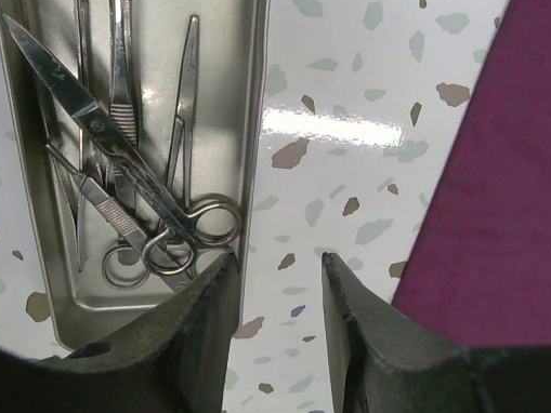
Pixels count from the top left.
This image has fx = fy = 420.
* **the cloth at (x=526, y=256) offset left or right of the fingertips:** 6.4 inches to the right
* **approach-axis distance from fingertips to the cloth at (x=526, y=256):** 2.9 inches
